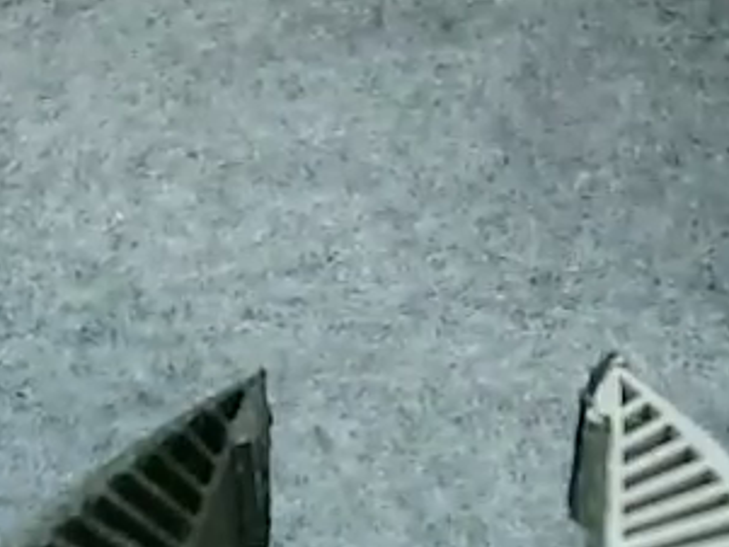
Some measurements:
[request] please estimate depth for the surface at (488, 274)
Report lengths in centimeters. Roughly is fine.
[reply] 23
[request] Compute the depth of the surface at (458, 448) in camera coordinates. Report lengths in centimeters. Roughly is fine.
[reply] 21
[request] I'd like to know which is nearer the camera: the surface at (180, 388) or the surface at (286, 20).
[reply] surface at (180, 388)
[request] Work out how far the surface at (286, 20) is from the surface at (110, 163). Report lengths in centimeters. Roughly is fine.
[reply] 5
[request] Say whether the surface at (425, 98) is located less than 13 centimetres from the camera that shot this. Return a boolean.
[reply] False
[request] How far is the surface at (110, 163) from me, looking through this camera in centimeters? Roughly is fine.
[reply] 24
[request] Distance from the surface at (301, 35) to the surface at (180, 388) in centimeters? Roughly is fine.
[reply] 9
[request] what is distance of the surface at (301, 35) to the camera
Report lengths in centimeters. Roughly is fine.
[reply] 25
